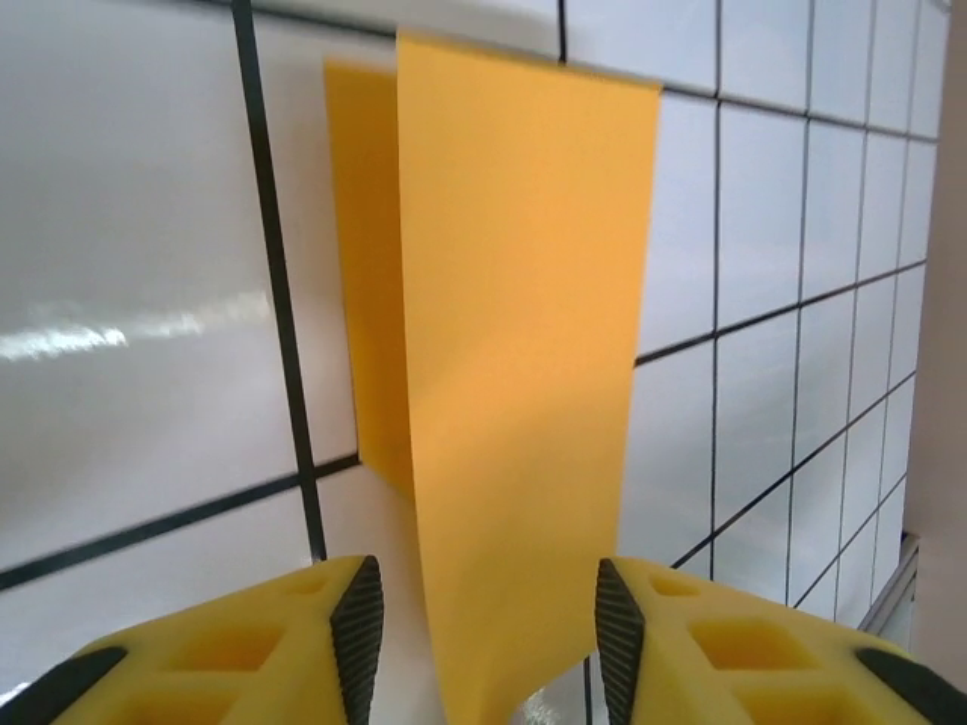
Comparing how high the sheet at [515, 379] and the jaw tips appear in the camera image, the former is higher.
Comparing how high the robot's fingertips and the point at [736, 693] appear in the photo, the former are higher.
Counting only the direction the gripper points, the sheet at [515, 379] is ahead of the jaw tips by 6.9 centimeters.
